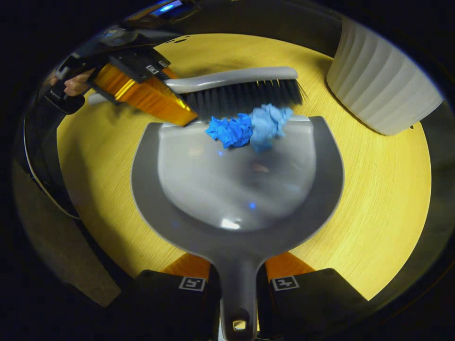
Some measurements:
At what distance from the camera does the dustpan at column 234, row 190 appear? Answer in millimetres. 167 mm
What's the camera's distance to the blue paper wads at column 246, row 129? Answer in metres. 0.166 m
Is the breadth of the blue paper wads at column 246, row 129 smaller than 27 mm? no
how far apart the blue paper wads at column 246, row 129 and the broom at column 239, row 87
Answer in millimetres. 60 mm
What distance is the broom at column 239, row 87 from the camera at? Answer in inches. 5.9 in
